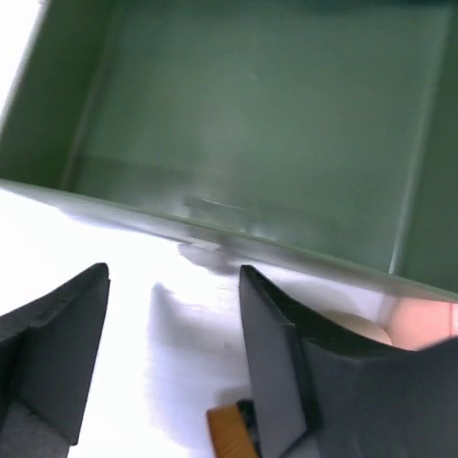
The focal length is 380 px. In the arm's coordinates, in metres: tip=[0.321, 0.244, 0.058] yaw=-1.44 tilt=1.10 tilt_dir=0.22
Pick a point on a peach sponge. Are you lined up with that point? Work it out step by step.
Peach sponge: pixel (446, 323)
Going straight down, the gripper lands at: (190, 281)
Error right in the image ≈ 0.113 m
Error up in the image ≈ -0.020 m
Image right, in the arm's axes = (cos(yaw), sin(yaw)) = (cos(-1.44), sin(-1.44)) = (0.130, -0.991)
Image up, in the arm's axes = (-sin(yaw), cos(yaw)) = (0.991, 0.130)
Move = error right × image right + error up × image up = 0.113 × (0.130, -0.991) + (-0.020) × (0.991, 0.130) = (-0.005, -0.115) m
New position = tip + move = (0.321, 0.244) + (-0.005, -0.115) = (0.316, 0.129) m
Distance to move = √((-0.005)² + (-0.115)²) = 0.115 m
Lined up (within 0.02 m)? 0.115 ≥ 0.02, so no
